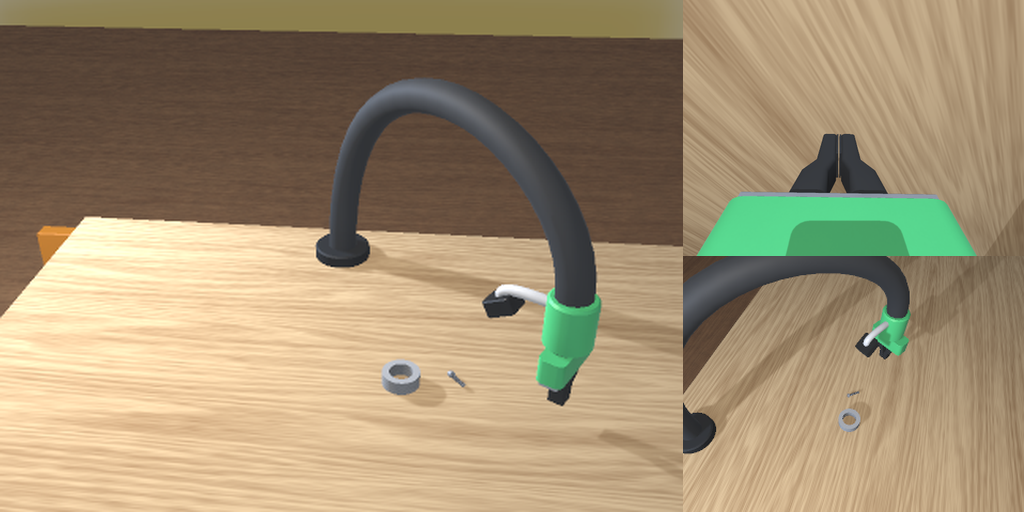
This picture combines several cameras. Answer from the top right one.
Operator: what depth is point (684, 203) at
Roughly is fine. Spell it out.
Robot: Nineteen centimetres
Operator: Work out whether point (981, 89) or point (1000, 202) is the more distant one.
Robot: Point (1000, 202)
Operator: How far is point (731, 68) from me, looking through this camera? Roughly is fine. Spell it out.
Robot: Eleven centimetres
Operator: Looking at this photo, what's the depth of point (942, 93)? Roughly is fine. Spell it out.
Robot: Fourteen centimetres
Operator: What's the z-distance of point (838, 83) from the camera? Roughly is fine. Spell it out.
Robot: Thirteen centimetres
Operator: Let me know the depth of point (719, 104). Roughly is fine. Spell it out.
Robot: Thirteen centimetres
